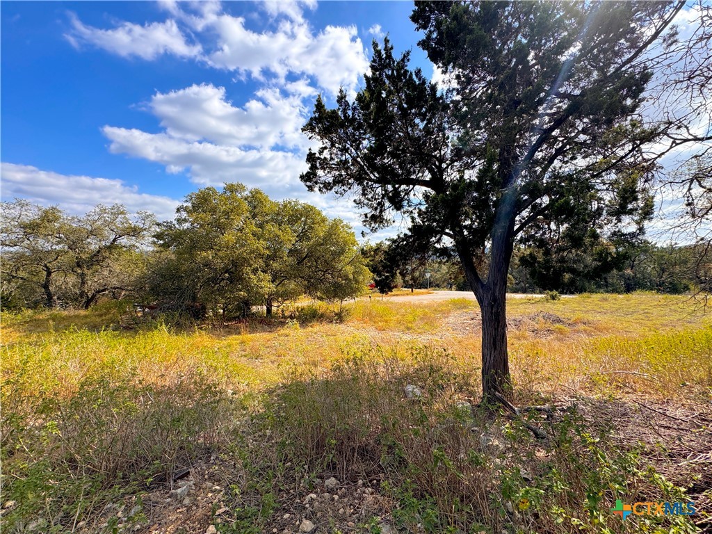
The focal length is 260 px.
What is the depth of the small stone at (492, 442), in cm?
256.2
